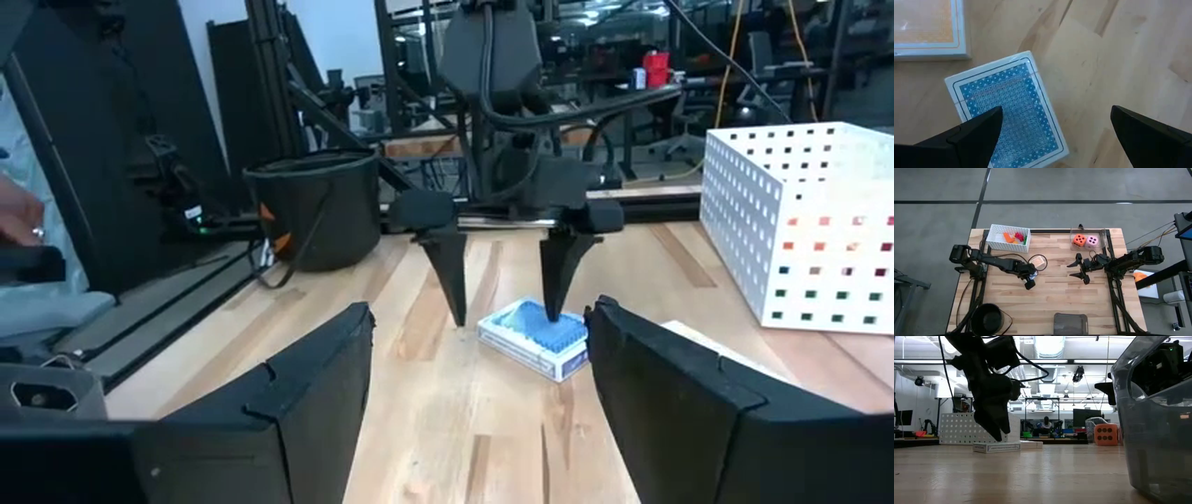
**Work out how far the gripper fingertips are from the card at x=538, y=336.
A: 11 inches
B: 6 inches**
A

